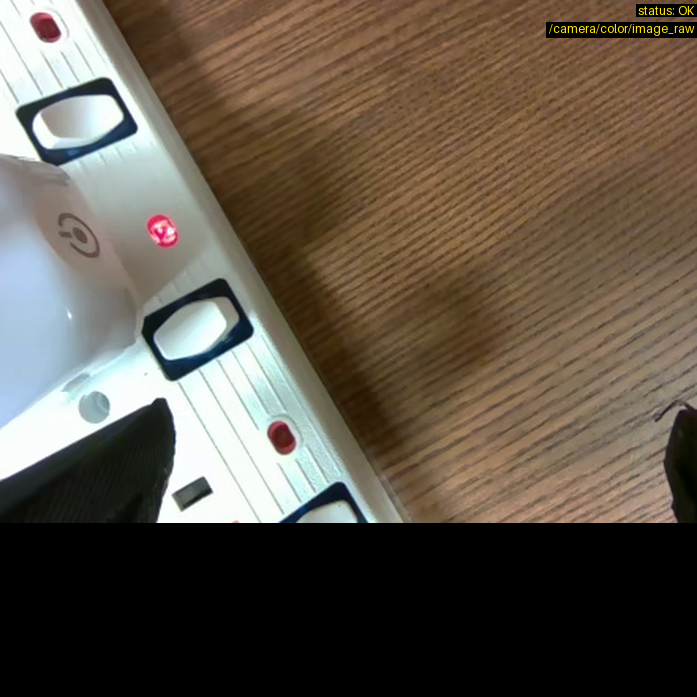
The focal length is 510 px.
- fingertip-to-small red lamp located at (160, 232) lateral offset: left 6 centimeters
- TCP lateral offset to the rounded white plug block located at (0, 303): left 7 centimeters
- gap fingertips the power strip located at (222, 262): 6 centimeters
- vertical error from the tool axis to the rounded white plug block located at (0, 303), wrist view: up 3 centimeters
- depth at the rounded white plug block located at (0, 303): 8 centimeters
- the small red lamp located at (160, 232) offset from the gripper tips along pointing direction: 3 centimeters
